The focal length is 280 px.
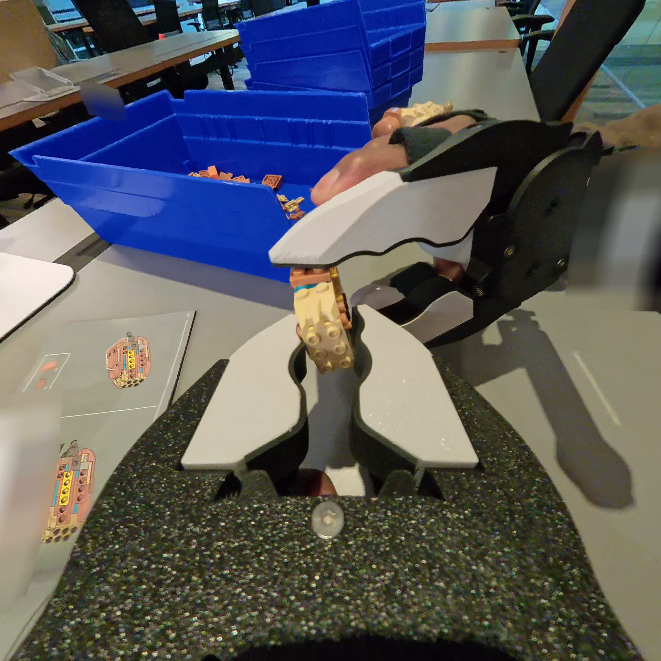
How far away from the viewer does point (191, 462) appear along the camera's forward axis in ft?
0.207

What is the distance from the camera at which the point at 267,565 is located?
44 millimetres

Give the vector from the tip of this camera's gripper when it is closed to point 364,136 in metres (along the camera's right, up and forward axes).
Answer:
(0.041, 0.215, 0.177)

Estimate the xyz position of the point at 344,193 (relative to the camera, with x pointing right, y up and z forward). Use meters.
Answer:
(0.005, 0.052, 0.105)

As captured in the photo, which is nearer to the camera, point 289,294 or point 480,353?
point 480,353

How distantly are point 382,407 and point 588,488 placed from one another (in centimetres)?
16.6

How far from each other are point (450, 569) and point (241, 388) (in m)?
0.063

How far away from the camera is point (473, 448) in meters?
0.066

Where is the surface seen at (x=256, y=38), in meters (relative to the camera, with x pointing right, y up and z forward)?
(-0.137, 0.540, 0.512)

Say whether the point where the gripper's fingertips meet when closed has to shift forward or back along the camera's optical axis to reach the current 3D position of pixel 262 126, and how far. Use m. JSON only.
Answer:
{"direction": "forward", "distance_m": 0.208}

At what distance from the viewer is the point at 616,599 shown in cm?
12.9

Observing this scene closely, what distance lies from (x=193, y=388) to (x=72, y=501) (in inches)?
6.18

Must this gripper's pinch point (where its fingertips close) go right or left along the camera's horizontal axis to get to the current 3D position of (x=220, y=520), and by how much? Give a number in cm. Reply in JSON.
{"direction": "left", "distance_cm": 1.9}

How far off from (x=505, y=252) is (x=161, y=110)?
0.467 metres

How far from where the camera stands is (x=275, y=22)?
18.69 inches

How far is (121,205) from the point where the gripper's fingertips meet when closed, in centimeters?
25.5

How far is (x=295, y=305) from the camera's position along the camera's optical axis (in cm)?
10.4

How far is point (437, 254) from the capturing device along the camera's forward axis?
6.02 inches

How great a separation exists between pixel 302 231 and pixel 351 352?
50 millimetres

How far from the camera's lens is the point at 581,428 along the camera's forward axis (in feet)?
0.572

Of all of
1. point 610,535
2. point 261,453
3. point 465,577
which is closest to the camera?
point 465,577

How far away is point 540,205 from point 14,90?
7.230 ft

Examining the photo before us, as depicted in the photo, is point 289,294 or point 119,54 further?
point 119,54

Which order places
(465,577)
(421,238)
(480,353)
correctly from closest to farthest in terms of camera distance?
(465,577), (421,238), (480,353)

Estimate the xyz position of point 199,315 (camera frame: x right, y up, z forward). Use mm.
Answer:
(-121, 14, 257)

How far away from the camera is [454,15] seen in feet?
5.677

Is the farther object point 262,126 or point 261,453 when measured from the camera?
point 262,126
